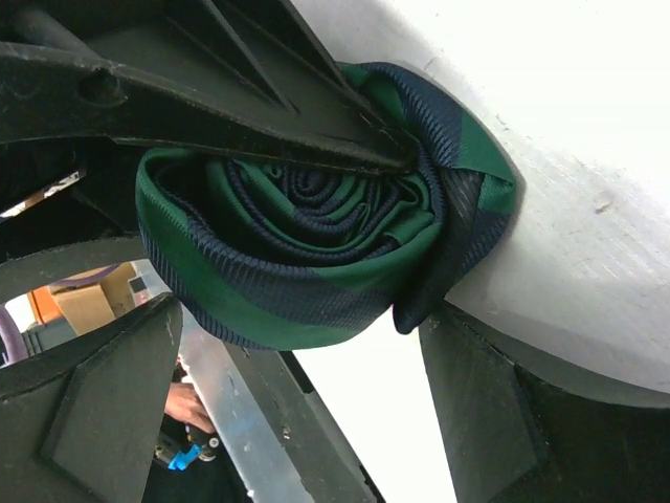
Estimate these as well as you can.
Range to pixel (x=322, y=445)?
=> ~32 centimetres
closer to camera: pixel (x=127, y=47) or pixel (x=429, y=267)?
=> pixel (x=127, y=47)
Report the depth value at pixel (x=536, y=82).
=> ~10 centimetres
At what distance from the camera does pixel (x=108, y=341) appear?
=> ~10 centimetres
